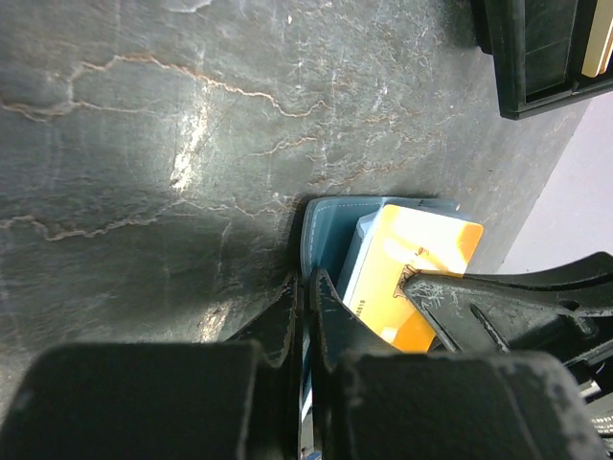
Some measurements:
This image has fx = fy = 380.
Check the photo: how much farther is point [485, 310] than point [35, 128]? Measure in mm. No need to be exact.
Around 133 mm
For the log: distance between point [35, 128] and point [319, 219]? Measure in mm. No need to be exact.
Around 91 mm
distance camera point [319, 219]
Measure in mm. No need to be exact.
Around 139 mm
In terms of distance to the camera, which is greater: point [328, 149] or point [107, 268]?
Point [328, 149]
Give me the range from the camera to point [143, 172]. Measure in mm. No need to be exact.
Around 84 mm
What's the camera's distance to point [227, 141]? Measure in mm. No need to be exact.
Around 97 mm
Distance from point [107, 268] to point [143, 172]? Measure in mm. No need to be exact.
Around 25 mm
